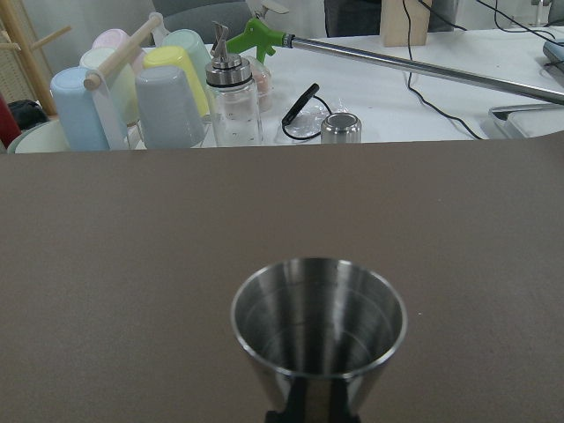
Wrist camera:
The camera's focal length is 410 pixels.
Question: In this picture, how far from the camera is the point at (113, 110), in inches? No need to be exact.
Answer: 18 inches

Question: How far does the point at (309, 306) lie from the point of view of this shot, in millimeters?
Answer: 174 millimeters

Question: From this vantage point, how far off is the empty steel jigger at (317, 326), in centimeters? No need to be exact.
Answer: 18 centimeters

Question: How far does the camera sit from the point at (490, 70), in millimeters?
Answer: 804 millimeters

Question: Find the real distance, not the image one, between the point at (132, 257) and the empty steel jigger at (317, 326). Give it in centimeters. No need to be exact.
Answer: 20 centimeters

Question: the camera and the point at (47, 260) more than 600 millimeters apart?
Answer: No

